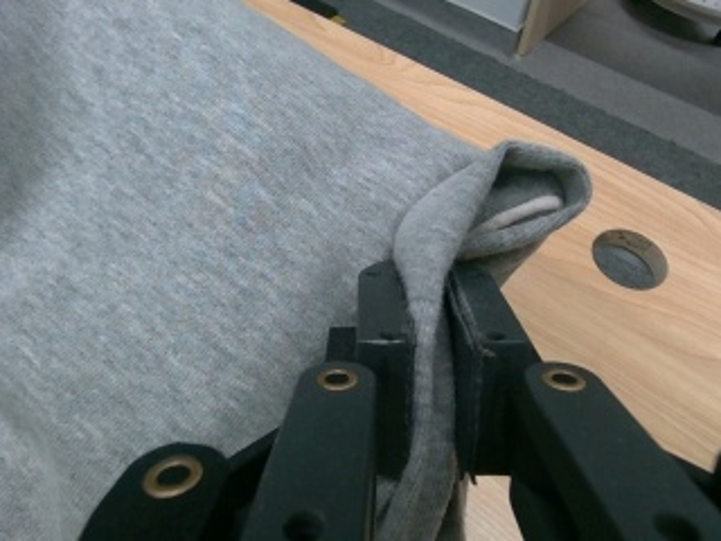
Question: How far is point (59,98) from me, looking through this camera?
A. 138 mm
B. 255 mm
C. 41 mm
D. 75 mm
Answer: A

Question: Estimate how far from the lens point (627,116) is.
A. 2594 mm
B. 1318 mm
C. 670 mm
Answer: B

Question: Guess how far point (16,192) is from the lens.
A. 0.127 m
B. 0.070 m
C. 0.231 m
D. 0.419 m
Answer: A

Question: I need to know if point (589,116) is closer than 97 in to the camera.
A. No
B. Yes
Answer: B

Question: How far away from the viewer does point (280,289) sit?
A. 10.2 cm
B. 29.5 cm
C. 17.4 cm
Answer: A

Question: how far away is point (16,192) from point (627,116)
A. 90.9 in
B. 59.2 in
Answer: B

